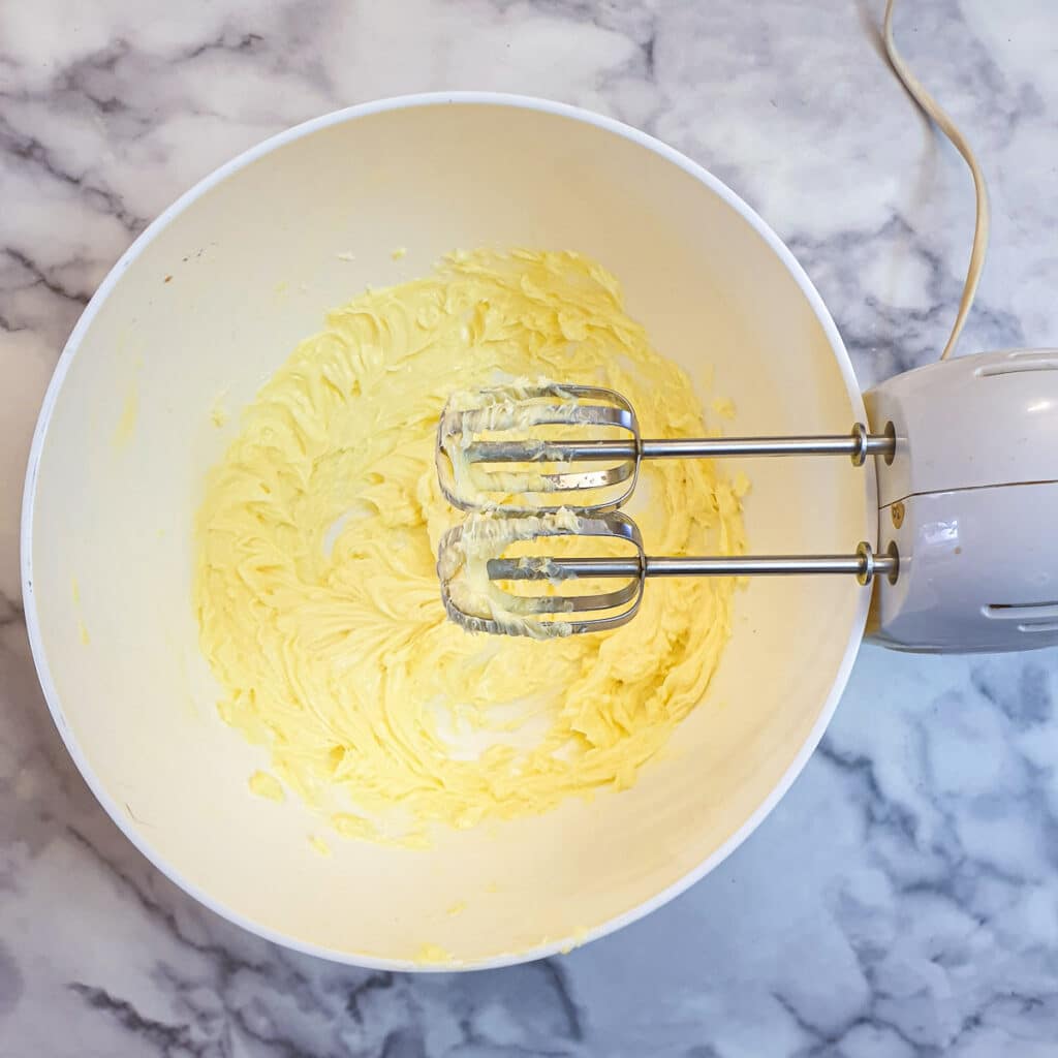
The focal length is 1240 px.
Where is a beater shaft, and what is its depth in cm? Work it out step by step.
Location: (682, 448)
Edge pixels: (467, 452), (895, 445)
Size in the image = √((895 - 467)² + (452 - 445)²) = 428 px
Actual size ≈ 14.7 cm
Distance from the camera = focal length × actual size / size in the image = 1240 × 14.7 / 428 = 42.6 cm
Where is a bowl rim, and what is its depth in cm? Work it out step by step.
Location: (96, 307)
Edge pixels: (376, 967), (477, 91)
Size in the image = √((477 - 376)² + (967 - 91)²) = 882 px
Actual size ≈ 31.0 cm
Distance from the camera = focal length × actual size / size in the image = 1240 × 31.0 / 882 = 43.6 cm
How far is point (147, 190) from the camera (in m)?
0.518
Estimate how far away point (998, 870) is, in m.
0.514
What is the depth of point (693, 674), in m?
0.498
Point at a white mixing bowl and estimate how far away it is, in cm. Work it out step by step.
Location: (238, 336)
Edge pixels: (276, 938), (568, 114)
Size in the image = √((568 - 276)² + (938 - 114)²) = 874 px
Actual size ≈ 33.4 cm
Distance from the camera = focal length × actual size / size in the image = 1240 × 33.4 / 874 = 47.4 cm
